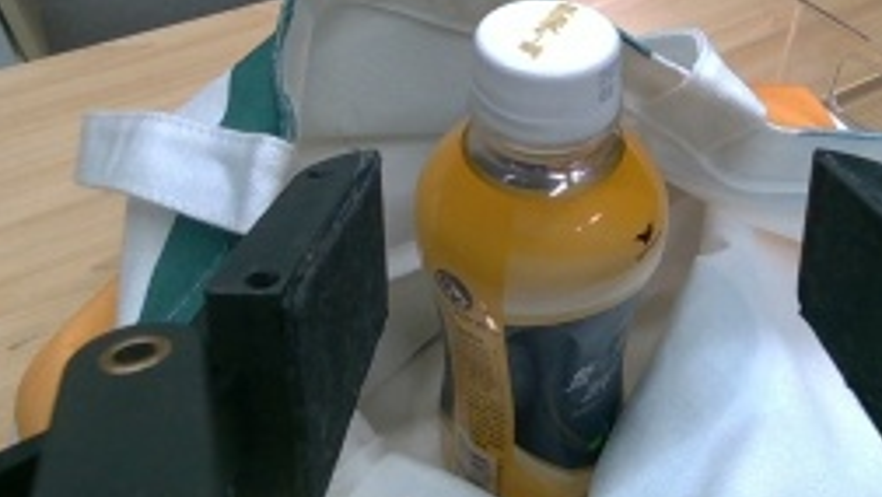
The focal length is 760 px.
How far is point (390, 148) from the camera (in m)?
0.253
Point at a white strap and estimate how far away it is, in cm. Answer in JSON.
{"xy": [187, 166], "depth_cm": 18.7}
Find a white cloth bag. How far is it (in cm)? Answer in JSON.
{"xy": [754, 484], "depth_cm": 21.1}
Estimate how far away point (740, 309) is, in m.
0.238
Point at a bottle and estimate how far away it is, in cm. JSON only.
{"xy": [544, 204], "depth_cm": 15.6}
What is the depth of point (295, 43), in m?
0.189
